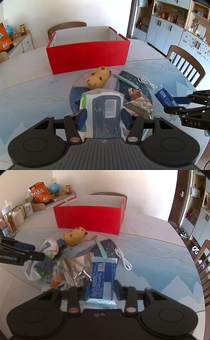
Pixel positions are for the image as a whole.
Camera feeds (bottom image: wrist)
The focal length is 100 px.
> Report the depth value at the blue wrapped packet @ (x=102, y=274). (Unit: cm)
15.1
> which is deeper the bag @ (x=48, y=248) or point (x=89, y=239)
point (x=89, y=239)
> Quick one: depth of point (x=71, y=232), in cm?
29.1
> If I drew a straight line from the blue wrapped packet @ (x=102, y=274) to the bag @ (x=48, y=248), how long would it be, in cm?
12.8
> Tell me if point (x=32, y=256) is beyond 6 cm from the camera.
Yes.
